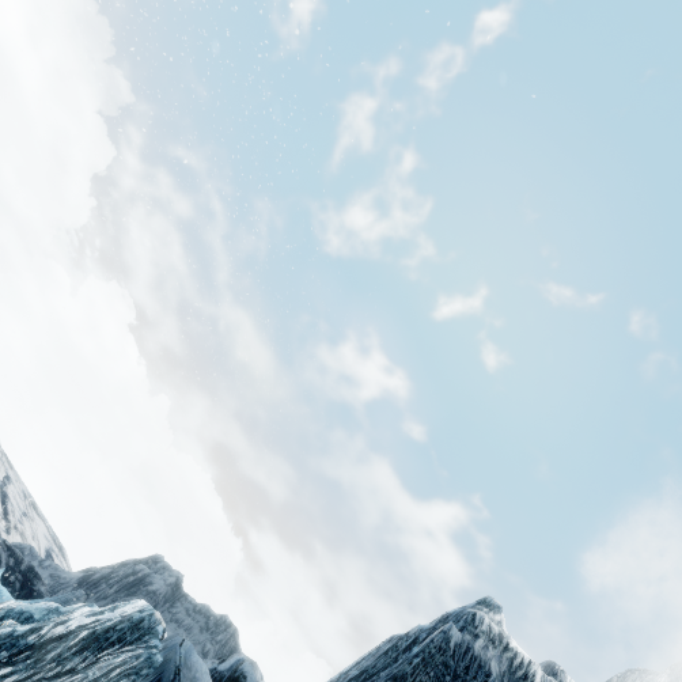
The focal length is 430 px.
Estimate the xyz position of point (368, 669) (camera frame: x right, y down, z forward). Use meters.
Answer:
(1.18, 15.14, 19.30)

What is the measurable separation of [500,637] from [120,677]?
74.7 ft

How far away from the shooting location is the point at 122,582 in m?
32.5

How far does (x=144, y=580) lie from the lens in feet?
110

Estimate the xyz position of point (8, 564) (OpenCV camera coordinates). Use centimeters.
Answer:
(-1850, 1247, 2210)

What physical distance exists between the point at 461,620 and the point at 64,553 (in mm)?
65995

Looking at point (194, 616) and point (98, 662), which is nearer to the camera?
point (98, 662)

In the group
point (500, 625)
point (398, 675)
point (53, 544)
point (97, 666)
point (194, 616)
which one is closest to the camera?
point (97, 666)

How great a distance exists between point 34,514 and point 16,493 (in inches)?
279

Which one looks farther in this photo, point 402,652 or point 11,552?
point 11,552

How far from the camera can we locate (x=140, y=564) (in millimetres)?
35004

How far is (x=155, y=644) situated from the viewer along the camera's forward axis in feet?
16.4

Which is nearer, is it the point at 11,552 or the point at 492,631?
the point at 492,631

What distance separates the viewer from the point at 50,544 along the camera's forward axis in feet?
184

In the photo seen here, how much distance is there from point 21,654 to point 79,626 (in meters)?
0.61

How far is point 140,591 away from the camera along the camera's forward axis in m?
32.4

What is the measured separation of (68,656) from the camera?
4.51 meters

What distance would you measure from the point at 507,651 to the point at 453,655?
3.64 meters

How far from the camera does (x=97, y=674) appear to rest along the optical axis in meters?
4.34

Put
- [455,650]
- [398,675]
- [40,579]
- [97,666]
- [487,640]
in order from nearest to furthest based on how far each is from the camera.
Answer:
[97,666] → [398,675] → [455,650] → [487,640] → [40,579]

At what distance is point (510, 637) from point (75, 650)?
77.4 feet

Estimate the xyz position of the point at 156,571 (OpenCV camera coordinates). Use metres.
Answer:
(-16.55, 20.66, 36.49)

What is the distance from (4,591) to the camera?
1378 centimetres
